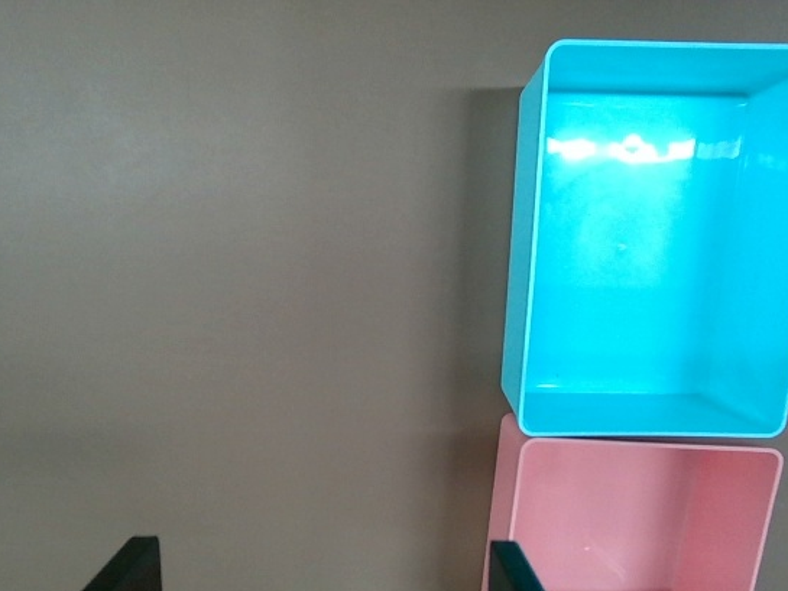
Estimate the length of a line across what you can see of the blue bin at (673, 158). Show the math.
Actual size: about 32.5 cm
Opposite edges: (660, 434), (669, 44)
Size in the image = sqrt((669 - 660)^2 + (434 - 44)^2) = 390 px
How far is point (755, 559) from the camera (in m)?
0.525
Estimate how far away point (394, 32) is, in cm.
51.3
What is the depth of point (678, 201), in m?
0.551
